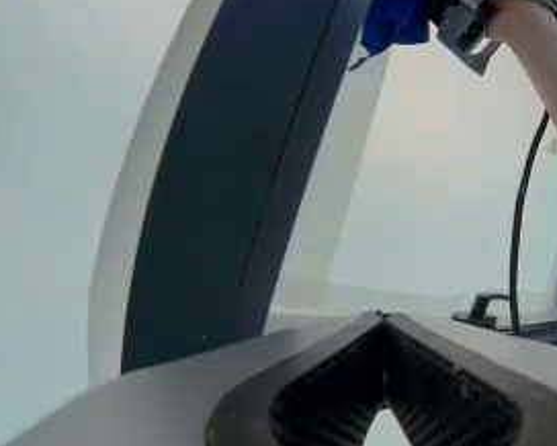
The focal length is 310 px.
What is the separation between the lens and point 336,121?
1.116ft

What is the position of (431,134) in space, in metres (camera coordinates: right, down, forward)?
(0.209, -0.122, 0.380)

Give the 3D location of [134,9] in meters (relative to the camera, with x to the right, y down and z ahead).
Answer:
(-0.141, -0.178, 0.240)

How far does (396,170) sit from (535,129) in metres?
0.359

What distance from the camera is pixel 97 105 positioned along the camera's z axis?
0.850 feet

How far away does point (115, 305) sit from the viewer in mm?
245

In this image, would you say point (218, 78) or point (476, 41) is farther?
point (476, 41)

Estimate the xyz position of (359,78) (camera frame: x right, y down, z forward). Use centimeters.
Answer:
(9.0, -17.2, 33.3)

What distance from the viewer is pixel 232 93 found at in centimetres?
21.0

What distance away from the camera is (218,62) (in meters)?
0.201

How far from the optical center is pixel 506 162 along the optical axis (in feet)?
1.436

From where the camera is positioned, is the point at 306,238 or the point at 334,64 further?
the point at 306,238

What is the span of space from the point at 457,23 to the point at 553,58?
115mm

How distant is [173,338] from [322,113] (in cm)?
21.4

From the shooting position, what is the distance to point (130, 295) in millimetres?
228

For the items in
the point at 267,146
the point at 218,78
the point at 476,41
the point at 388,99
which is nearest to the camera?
the point at 218,78

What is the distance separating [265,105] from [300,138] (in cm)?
4.4

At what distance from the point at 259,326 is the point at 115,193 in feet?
0.556

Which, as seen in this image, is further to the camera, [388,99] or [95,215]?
[388,99]

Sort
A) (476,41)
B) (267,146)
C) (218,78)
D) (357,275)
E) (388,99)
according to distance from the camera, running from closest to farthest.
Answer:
(218,78), (267,146), (476,41), (388,99), (357,275)

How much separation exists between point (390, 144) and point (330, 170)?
0.295 feet

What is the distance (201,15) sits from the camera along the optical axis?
21.3 centimetres

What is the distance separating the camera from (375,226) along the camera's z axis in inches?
15.51
